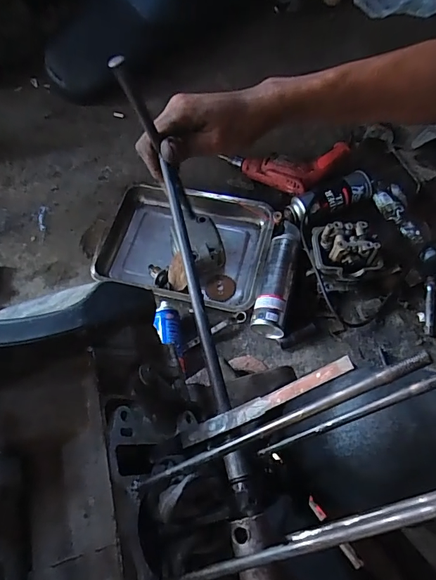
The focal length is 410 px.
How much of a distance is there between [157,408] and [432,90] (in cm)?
41.0

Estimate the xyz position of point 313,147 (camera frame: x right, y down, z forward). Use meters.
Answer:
(0.214, -0.320, 0.926)

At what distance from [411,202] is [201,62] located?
2.273 ft

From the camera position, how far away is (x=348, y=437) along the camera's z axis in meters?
0.301

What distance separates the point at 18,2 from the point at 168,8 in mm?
381

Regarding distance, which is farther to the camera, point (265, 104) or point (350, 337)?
point (350, 337)

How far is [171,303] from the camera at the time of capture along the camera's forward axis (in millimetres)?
807

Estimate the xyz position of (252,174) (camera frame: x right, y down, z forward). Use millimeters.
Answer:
(78, -263, 939)

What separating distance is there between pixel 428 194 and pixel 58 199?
32.95 inches

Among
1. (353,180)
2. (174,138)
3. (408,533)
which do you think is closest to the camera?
(174,138)

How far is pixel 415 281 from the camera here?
82.1 centimetres

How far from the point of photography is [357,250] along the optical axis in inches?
29.83

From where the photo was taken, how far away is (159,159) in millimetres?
390

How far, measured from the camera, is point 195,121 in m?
0.383

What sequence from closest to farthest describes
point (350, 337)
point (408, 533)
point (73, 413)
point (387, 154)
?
1. point (73, 413)
2. point (408, 533)
3. point (350, 337)
4. point (387, 154)

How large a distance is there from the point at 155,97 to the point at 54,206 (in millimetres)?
425

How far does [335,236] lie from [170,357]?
0.530 meters

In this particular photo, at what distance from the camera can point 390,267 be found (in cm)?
83.7

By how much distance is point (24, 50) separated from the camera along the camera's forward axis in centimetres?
108.4

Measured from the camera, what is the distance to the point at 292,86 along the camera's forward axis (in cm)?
41.1

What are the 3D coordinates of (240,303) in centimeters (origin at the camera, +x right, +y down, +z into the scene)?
(4.5, 2.7, 82.0)

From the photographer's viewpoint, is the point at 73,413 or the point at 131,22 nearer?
the point at 73,413

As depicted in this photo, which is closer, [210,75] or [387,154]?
[387,154]
